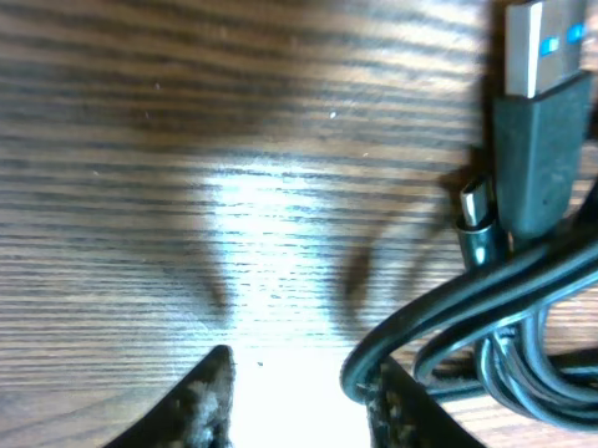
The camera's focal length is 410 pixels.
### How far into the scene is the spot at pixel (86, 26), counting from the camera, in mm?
56

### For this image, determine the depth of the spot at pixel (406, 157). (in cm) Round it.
7

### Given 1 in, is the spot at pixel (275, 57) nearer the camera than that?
no

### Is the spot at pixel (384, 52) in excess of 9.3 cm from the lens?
no

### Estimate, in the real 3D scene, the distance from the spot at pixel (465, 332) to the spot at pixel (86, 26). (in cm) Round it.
9

